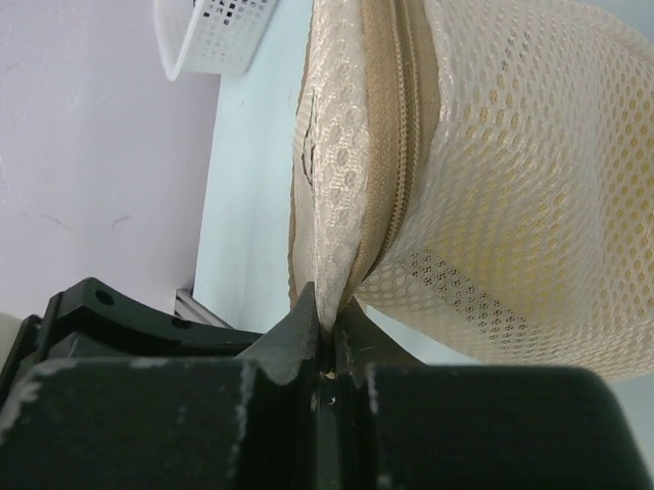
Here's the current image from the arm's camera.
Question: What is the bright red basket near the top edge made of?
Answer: It's white, not red, and looks like plastic.

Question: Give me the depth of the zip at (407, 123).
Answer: approximately 9.3 centimeters

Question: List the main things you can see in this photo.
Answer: Mesh bag, black gripper, white plastic basket, pale tabletop

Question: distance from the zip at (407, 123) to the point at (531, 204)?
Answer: approximately 5.2 centimeters

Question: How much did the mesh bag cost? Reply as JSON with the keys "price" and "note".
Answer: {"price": null, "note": "The photo doesn't show what the bag cost."}

